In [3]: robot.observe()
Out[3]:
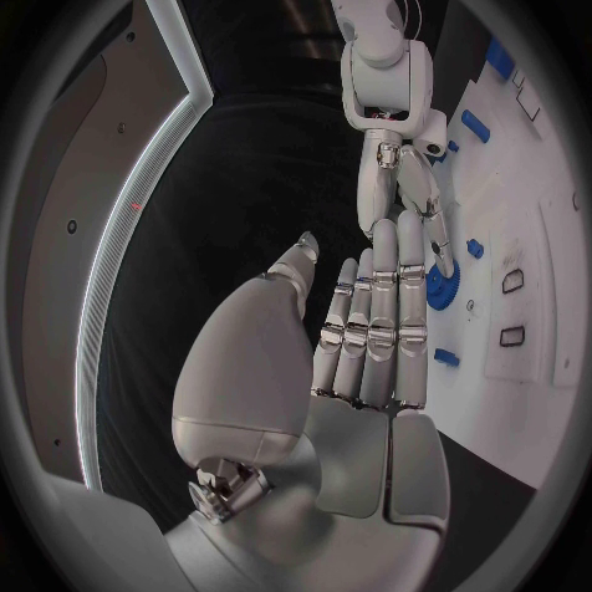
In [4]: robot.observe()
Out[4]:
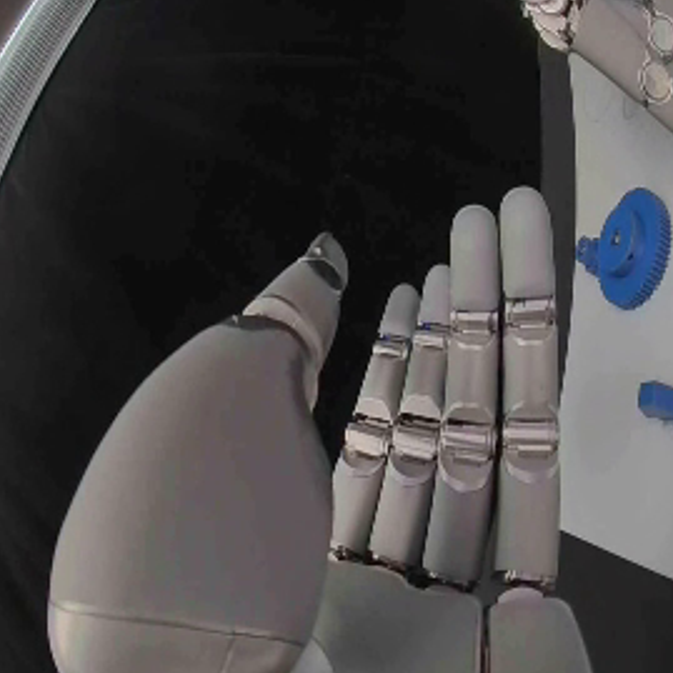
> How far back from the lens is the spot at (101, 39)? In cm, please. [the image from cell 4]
About 80.8 cm.
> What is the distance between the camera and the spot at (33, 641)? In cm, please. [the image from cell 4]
About 48.3 cm.
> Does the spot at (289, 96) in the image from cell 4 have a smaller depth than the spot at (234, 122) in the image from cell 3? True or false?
True.
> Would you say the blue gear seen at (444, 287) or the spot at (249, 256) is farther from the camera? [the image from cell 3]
The spot at (249, 256).
